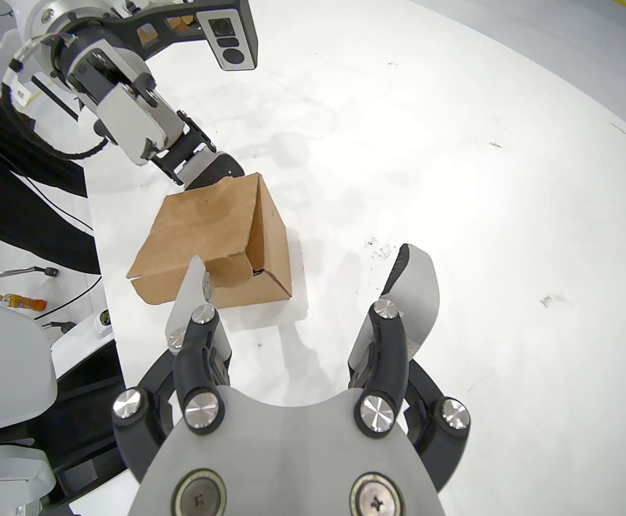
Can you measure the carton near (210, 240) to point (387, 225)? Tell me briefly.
From the carton near (210, 240) to point (387, 225) it is 15.7 cm.
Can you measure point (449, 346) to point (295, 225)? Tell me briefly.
From point (449, 346) to point (295, 225) it is 16.9 cm.
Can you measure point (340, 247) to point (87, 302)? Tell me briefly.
From point (340, 247) to point (87, 302) it is 140.2 cm.
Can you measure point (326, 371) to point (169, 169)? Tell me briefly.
From point (326, 371) to point (169, 169) it is 21.5 cm.
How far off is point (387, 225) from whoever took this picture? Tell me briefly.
Point (387, 225) sits 21.9 cm from the camera.
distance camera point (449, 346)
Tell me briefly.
In this image, the depth of point (449, 346) is roughly 17.5 cm.
